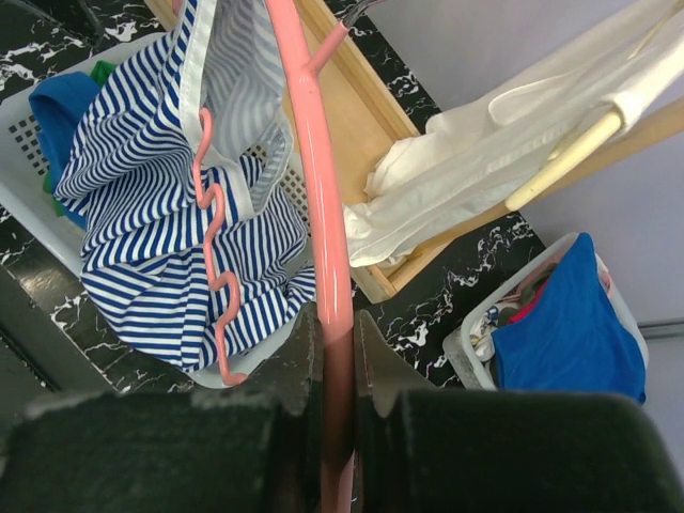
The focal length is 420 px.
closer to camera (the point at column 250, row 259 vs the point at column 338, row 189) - the point at column 338, row 189
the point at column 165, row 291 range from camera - 36.2 centimeters
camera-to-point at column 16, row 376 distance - 42.5 centimeters
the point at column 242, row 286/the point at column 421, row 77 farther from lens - the point at column 421, row 77
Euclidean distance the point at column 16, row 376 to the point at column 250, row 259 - 26.8 centimeters
